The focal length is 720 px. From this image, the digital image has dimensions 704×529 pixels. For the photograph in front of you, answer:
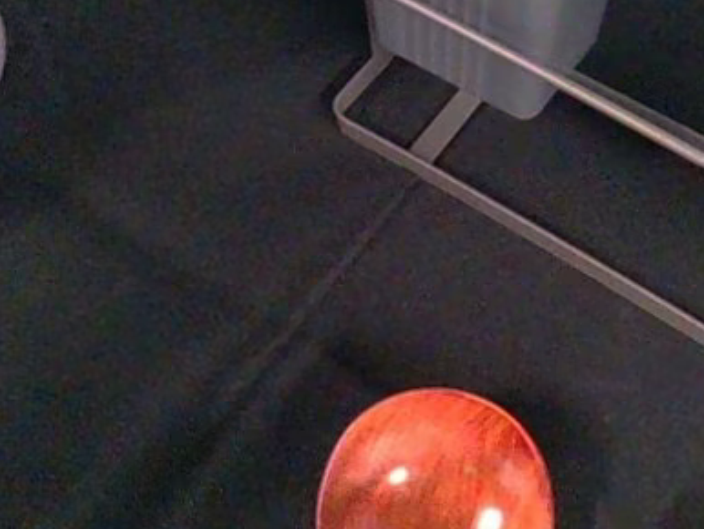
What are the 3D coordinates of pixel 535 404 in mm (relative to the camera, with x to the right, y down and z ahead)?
(57, 43, 219)

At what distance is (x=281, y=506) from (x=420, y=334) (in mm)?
67

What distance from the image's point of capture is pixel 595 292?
0.758ft

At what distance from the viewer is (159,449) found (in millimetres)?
227

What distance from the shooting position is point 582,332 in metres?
0.226

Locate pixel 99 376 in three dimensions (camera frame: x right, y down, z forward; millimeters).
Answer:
(-81, 36, 239)

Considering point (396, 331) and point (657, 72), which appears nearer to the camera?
point (396, 331)

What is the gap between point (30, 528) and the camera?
222 millimetres

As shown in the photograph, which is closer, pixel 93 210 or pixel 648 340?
pixel 648 340

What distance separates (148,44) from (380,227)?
125 mm

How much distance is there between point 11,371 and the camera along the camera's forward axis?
0.798 feet

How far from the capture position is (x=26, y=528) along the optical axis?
22.2 cm

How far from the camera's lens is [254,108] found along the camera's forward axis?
0.274 m

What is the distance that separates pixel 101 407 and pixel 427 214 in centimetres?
12.4

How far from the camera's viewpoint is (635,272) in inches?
9.19

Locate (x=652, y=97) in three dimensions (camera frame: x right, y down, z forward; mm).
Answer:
(111, -62, 258)

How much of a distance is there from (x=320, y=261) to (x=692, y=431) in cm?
13.0

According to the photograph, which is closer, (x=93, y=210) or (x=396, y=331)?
(x=396, y=331)

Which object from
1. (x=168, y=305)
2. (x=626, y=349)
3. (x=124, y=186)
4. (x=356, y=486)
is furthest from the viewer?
(x=124, y=186)

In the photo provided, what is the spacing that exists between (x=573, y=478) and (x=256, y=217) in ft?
0.445

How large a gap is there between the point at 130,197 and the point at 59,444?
3.46 inches

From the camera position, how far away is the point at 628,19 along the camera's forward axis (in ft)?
0.902

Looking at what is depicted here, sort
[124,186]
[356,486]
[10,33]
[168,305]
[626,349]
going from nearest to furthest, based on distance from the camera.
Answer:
[356,486], [626,349], [168,305], [124,186], [10,33]
